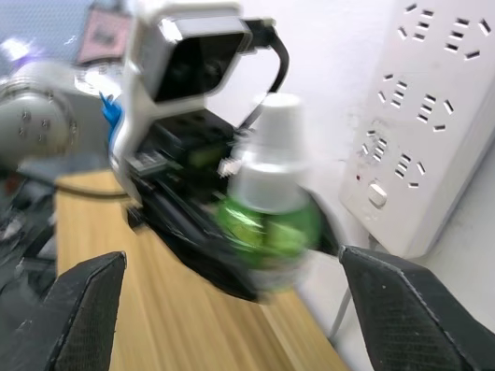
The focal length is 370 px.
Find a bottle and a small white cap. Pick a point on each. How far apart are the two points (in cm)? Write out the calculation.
Bottle: at (269, 217), depth: about 14.3 cm
Small white cap: at (264, 186), depth: about 13.8 cm
Offset in the image plane: about 1.2 cm
Depth offset = 14.3 - 13.8 = 0.5 cm
Total distance = sqrt(offset in the image plane^2 + depth offset^2) = sqrt(1.2^2 + 0.5^2) = 1.3 cm
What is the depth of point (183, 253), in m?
0.167
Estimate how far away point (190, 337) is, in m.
0.414
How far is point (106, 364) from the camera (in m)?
0.087
